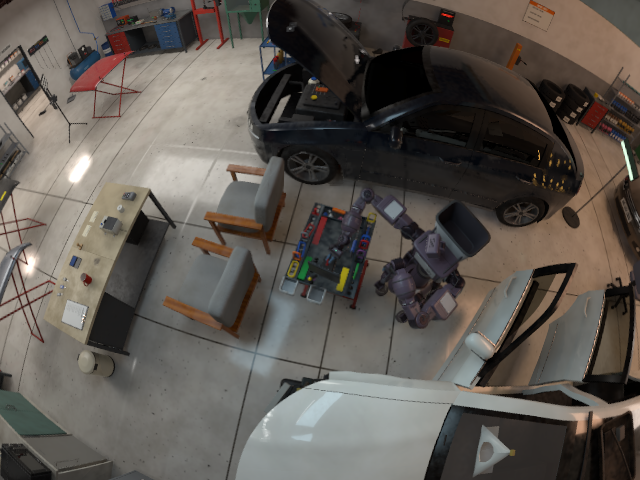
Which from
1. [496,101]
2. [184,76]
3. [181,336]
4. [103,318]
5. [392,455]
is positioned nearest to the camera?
[392,455]

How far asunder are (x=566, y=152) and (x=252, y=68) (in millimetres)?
5202

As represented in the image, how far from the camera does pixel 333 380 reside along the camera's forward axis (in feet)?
5.96

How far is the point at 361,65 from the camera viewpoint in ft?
9.53

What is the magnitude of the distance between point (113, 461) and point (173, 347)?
1567 millimetres

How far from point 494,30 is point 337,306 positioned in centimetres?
602.9

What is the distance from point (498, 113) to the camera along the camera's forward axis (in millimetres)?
2276

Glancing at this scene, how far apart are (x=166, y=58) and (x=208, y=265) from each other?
575.8 cm

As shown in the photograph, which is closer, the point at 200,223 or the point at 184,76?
the point at 200,223

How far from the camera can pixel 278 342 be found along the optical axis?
266.8 cm

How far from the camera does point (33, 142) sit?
13.639ft

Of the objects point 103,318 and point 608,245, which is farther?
point 608,245

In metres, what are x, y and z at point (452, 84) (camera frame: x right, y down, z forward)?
(1.268, -1.488, 2.357)

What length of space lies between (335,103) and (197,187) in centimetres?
198.9

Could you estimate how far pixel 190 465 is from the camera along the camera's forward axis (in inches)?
80.26

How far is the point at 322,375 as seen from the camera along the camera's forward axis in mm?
2533

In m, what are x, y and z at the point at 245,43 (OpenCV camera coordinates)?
(-1.652, -4.357, 5.396)

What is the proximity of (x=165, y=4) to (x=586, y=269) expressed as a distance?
9.73 m

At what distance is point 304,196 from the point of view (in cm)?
344.2

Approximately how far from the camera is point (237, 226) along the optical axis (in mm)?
2775

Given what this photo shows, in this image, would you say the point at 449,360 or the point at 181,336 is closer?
the point at 449,360

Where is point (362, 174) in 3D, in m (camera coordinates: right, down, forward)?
(0.465, -0.717, 3.155)

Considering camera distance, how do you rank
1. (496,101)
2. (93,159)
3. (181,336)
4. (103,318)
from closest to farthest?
(103,318) → (496,101) → (181,336) → (93,159)
